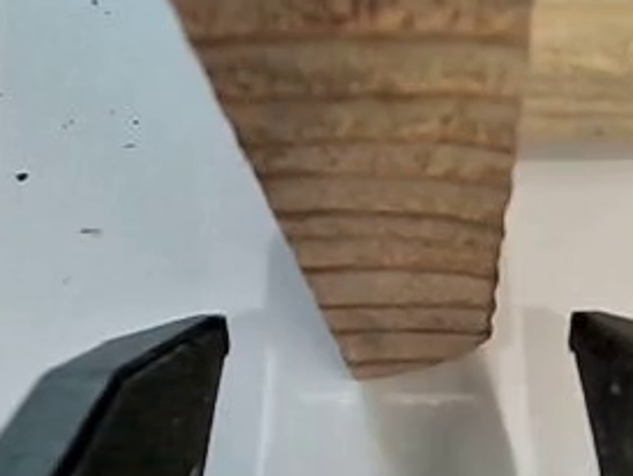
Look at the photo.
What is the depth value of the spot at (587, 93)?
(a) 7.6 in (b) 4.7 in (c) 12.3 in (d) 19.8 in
b

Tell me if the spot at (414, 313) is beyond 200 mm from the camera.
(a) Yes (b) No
b

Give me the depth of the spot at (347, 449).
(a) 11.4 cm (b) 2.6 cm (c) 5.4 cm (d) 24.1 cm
a

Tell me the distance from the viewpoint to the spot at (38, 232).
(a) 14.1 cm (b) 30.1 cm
a

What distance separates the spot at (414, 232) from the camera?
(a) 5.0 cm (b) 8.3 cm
b

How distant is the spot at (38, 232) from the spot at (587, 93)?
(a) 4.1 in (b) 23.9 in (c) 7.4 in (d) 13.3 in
a

